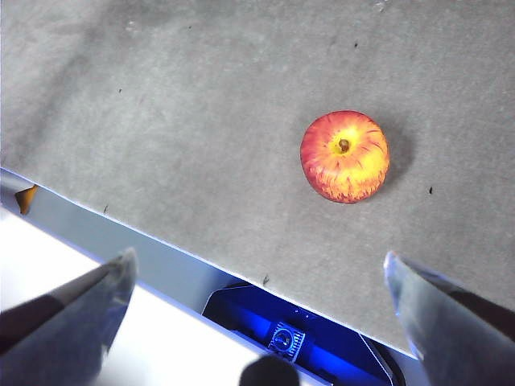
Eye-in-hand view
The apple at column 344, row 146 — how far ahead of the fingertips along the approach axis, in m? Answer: 0.16
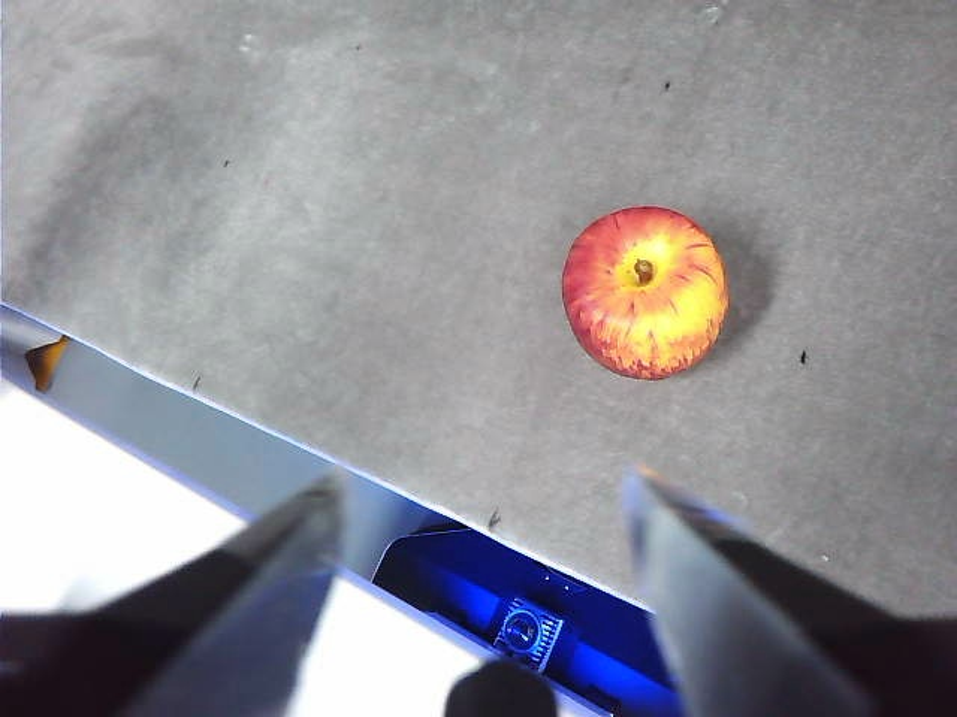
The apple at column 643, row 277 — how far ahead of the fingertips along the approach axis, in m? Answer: 0.16
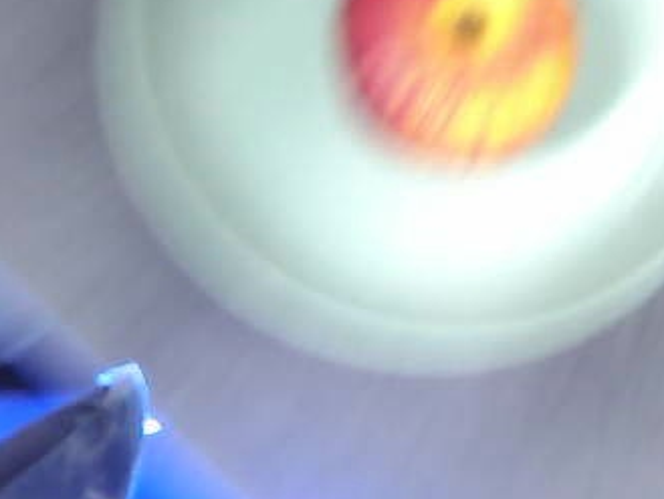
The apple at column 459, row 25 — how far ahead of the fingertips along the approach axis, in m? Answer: 0.13
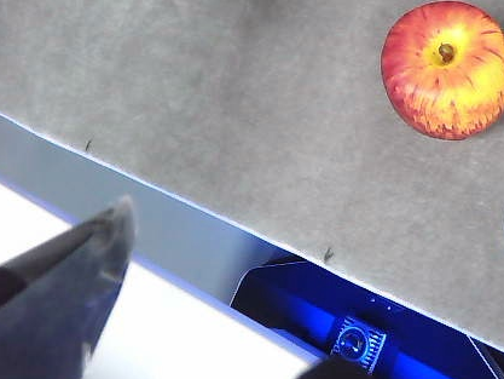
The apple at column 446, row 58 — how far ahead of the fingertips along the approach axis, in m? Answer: 0.16
